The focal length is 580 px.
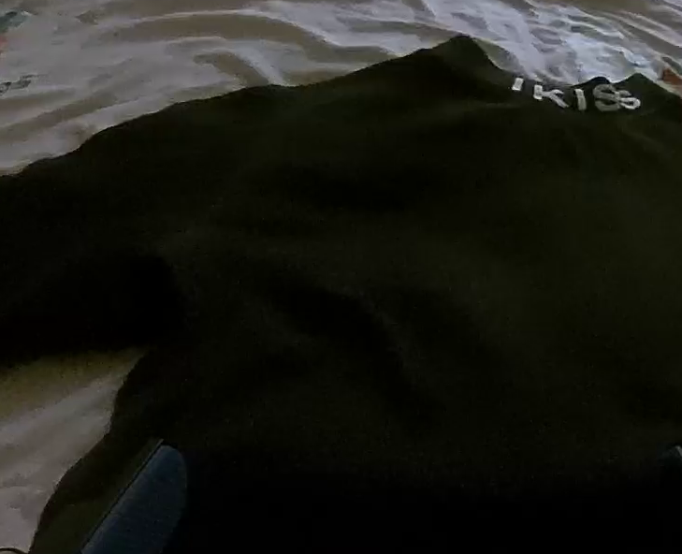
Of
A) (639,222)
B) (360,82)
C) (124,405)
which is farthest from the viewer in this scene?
(360,82)

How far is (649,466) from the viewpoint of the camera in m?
0.17

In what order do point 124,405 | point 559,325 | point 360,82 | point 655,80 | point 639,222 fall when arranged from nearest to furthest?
1. point 124,405
2. point 559,325
3. point 639,222
4. point 360,82
5. point 655,80

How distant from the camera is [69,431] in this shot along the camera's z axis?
19.3cm

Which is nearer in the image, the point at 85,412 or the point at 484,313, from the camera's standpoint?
the point at 85,412

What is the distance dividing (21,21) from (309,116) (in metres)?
0.31

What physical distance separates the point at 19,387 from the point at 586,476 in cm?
21.2

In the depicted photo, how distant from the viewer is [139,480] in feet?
0.31

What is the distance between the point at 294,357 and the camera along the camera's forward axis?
0.687 feet

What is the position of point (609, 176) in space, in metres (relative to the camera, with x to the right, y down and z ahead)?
(0.140, -0.054, 0.278)

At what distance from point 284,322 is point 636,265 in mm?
159

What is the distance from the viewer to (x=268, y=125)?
298 mm

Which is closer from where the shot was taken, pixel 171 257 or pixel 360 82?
pixel 171 257

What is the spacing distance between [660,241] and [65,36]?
427mm

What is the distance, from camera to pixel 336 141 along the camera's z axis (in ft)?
0.95

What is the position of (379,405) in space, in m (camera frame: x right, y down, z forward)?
(0.013, 0.045, 0.197)

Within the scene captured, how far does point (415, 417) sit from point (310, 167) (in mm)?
138

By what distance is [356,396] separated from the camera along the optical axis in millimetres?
200

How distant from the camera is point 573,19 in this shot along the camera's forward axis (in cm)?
41.4

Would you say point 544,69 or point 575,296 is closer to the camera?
point 575,296

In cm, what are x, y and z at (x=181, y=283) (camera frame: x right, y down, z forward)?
(-6.1, 0.2, 21.5)

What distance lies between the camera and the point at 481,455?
176 mm

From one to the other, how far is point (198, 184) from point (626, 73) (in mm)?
309
